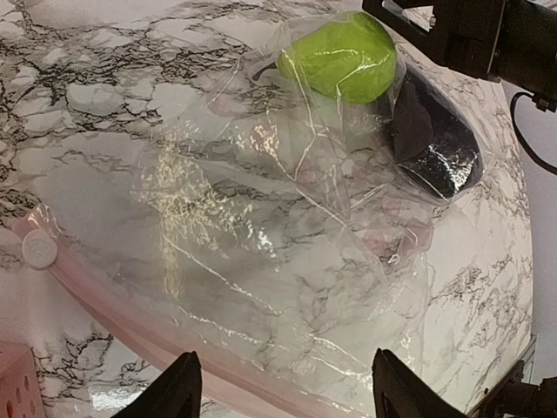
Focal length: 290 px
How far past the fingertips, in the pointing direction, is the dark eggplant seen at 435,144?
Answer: Roughly 5.8in ahead of the tips.
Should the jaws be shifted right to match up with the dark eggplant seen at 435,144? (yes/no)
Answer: Yes
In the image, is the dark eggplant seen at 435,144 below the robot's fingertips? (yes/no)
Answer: No.
